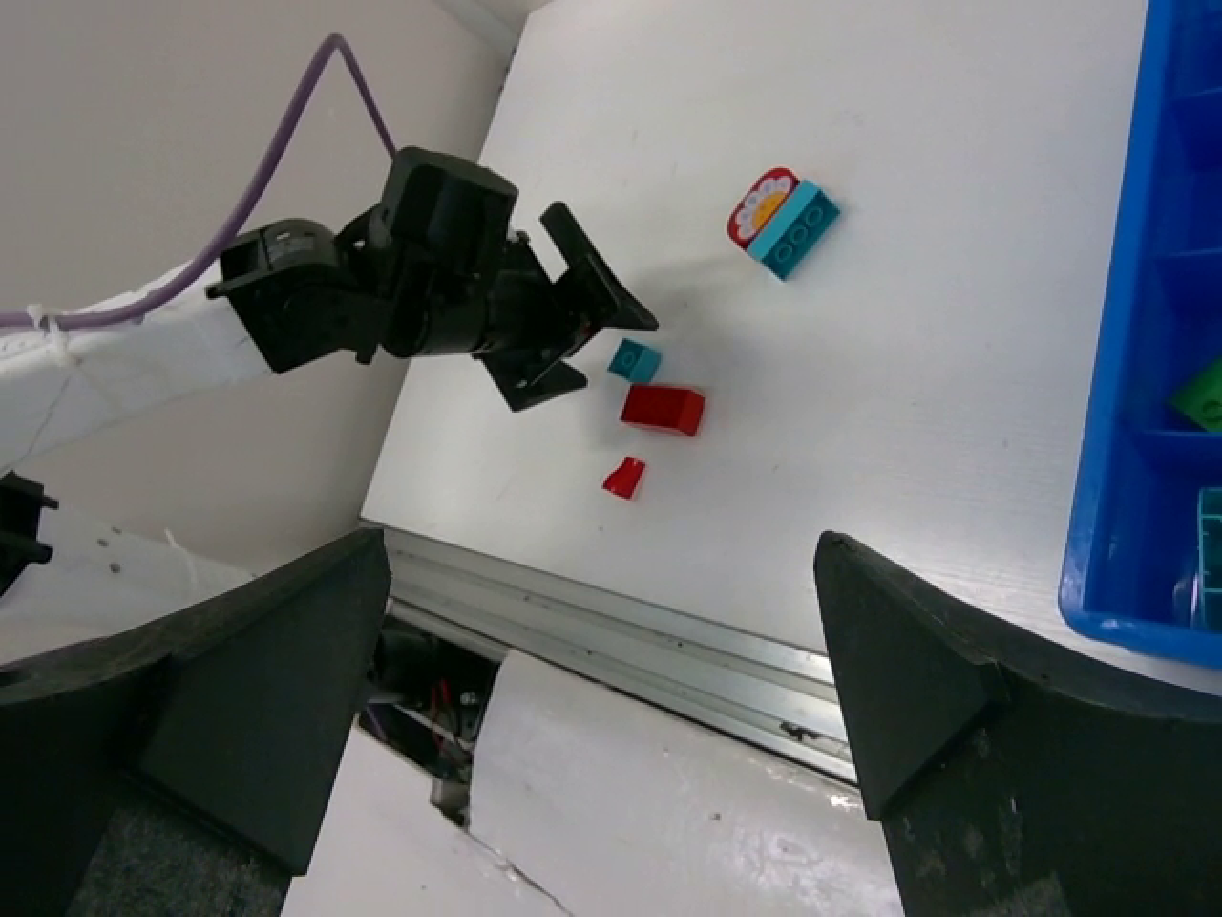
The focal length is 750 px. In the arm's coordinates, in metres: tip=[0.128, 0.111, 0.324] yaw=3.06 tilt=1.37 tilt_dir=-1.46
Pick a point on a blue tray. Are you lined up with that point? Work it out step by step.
Blue tray: at (1131, 583)
Where the gripper would land if lowered straight down: (1061, 693)
Error right in the image: about 0.047 m
Error up in the image: about 0.038 m
Image right, in the arm's axes = (cos(yaw), sin(yaw)) = (cos(3.06), sin(3.06)) = (-0.997, 0.082)
Image up, in the arm's axes = (-sin(yaw), cos(yaw)) = (-0.082, -0.997)
Move = error right * image right + error up * image up = 0.047 * (-0.997, 0.082) + 0.038 * (-0.082, -0.997) = (-0.050, -0.034) m
Target = tip + move = (0.128, 0.111) + (-0.050, -0.034) = (0.078, 0.077) m
Length of the move = sqrt((-0.050)^2 + (-0.034)^2) = 0.060 m
Lined up (within 0.02 m)? 0.060 >= 0.02, so no
